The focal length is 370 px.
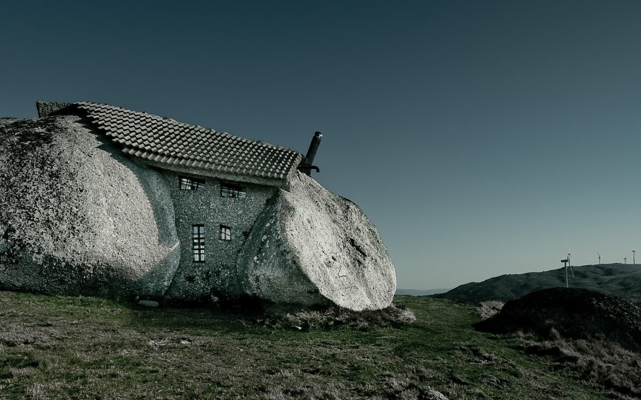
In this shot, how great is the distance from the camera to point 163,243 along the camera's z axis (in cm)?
1722

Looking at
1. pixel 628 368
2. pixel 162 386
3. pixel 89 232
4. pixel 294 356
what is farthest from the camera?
pixel 89 232

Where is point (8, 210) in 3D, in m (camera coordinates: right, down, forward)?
(-11.95, 0.44, 14.04)

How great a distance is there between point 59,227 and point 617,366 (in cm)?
2104

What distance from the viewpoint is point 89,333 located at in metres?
10.8

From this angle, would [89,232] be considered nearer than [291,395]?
No

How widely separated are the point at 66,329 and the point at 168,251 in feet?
21.7

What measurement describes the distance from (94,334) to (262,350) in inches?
198

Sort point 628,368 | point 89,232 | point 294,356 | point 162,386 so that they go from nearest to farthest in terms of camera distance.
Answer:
point 162,386, point 294,356, point 628,368, point 89,232

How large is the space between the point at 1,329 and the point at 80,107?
13853 mm

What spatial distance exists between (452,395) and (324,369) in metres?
3.14

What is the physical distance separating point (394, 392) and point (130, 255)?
499 inches

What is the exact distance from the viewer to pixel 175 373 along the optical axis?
8.17 meters

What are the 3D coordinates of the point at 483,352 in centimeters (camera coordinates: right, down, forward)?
(560, 527, 1264)

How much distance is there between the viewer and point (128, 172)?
17.3m

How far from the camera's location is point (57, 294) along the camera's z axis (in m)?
14.4

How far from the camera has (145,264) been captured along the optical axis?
16338 mm

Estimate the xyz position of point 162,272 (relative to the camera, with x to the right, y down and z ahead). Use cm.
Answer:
(-738, 339, 1702)

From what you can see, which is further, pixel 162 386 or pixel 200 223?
pixel 200 223

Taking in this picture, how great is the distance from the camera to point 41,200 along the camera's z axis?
1457cm

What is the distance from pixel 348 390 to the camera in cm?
811

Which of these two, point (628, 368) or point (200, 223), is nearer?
point (628, 368)

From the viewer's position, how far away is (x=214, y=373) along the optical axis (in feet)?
27.5
